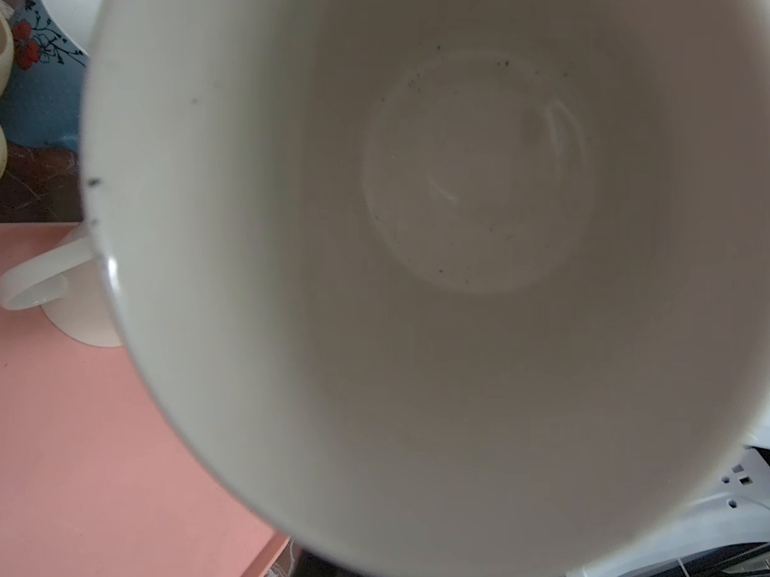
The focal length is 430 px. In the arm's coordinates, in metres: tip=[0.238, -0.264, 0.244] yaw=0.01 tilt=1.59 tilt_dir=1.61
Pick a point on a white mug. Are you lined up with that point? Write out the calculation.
White mug: pixel (64, 283)
Spot straight below the gripper: below the picture
Gap right in the picture ~ -0.085 m
Gap up in the picture ~ 0.166 m
Picture right, in the arm's axes = (cos(yaw), sin(yaw)) = (cos(0.01), sin(0.01)) = (1.000, 0.010)
Picture up, in the arm's axes = (-sin(yaw), cos(yaw)) = (-0.010, 1.000)
Move = gap right * picture right + gap up * picture up = -0.085 * (1.000, 0.010) + 0.166 * (-0.010, 1.000) = (-0.087, 0.165) m
Target = tip + move = (0.238, -0.264) + (-0.087, 0.165) = (0.151, -0.099) m
Distance to move = sqrt((-0.087)**2 + 0.165**2) = 0.187 m
Lined up (within 0.02 m)? 0.187 >= 0.02, so no
